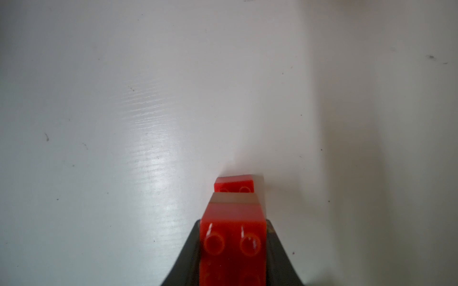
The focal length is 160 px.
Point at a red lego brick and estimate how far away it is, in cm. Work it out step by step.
Location: (232, 222)
Endpoints: (200, 239), (265, 239)
Apparent span = 265 - 200 = 65 px
True span ~ 2.8 cm
Distance = focal length * true span / apparent span = 160 * 2.8 / 65 = 6.9 cm
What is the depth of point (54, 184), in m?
0.139
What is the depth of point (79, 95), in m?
0.138
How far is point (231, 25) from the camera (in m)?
0.139
